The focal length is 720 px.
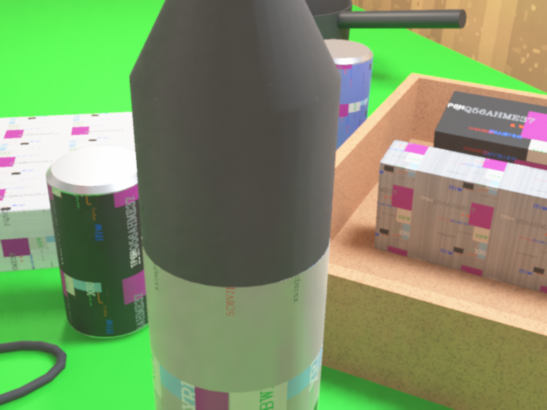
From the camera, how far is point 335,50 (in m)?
0.737

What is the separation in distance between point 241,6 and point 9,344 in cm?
32.8

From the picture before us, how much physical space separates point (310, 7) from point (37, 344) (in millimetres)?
720

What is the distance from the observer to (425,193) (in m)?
0.558

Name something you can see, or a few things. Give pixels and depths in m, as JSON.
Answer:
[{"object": "can", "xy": [99, 240], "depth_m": 0.462}]

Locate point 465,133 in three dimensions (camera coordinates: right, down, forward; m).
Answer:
(0.176, -0.066, 0.660)

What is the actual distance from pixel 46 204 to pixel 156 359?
0.253 meters

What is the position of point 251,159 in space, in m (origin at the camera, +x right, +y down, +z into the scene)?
(-0.008, -0.017, 0.272)

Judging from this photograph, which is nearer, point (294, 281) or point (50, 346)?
point (294, 281)

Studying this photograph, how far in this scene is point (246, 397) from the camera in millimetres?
331

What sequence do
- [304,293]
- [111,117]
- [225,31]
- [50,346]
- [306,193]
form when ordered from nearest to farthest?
[225,31] < [306,193] < [304,293] < [50,346] < [111,117]

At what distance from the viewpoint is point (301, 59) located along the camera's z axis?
0.893 feet

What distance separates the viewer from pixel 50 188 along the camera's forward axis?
1.497 ft

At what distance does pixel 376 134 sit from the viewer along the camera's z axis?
0.672 m

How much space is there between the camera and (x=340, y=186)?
0.607 meters

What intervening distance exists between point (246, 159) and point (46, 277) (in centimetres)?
34.9

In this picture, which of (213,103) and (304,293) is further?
(304,293)

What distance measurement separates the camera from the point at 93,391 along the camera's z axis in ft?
1.512
